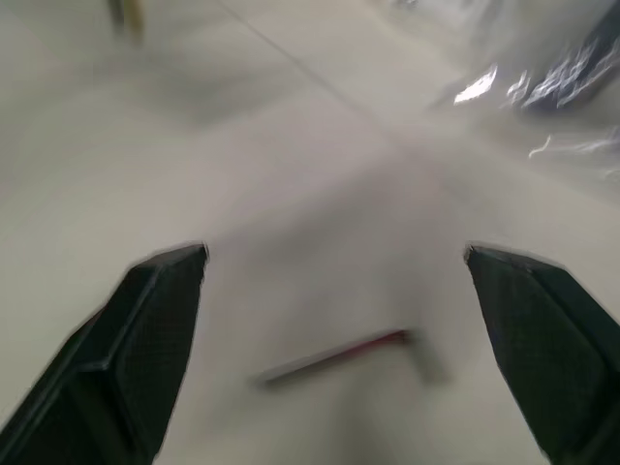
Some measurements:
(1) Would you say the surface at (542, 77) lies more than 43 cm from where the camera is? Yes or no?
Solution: no
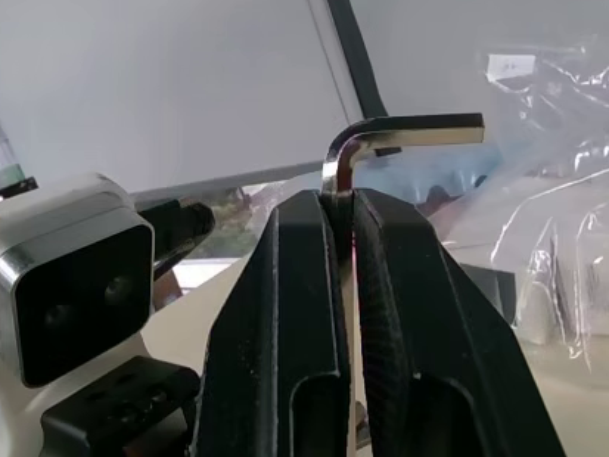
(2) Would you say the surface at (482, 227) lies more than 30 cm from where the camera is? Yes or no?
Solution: yes
